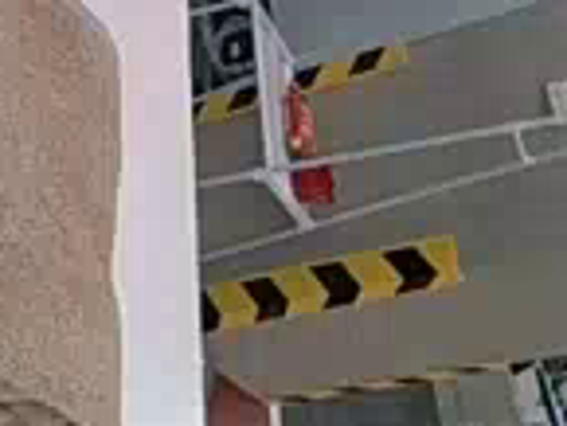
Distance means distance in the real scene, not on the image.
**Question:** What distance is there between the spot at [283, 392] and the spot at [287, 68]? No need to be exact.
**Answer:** Roughly 1.1 meters

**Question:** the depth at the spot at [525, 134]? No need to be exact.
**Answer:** Roughly 2.2 meters

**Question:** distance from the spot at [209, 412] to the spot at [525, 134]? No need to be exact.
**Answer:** Roughly 1.2 meters

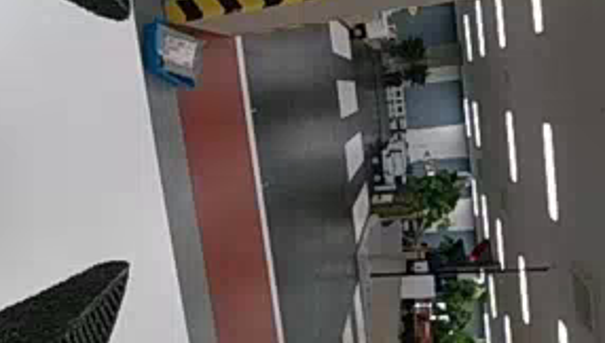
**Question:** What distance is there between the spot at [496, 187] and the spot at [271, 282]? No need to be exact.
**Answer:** Roughly 7.2 meters

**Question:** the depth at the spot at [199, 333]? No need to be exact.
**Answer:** Roughly 2.3 meters

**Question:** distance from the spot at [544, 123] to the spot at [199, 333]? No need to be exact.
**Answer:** Roughly 5.4 meters

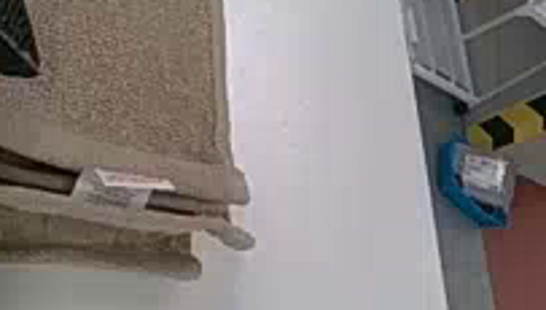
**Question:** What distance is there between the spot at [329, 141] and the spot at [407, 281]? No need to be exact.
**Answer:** Roughly 0.1 meters

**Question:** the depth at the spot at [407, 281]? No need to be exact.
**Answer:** Roughly 0.3 meters

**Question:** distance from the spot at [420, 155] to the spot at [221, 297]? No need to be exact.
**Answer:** Roughly 0.2 meters

